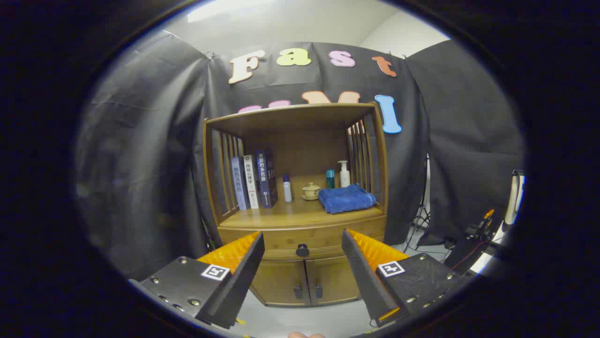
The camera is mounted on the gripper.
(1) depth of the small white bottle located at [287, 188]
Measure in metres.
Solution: 0.680 metres.
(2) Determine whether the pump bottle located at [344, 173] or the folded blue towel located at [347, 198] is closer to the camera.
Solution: Going with the folded blue towel.
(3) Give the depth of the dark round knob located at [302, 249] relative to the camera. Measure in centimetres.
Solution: Depth: 39.1 centimetres.
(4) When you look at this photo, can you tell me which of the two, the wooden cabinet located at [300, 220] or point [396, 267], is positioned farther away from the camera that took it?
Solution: The wooden cabinet located at [300, 220], by depth.
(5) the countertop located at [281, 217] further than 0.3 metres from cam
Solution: yes
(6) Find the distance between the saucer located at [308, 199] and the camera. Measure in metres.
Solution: I'd estimate 0.678 metres.
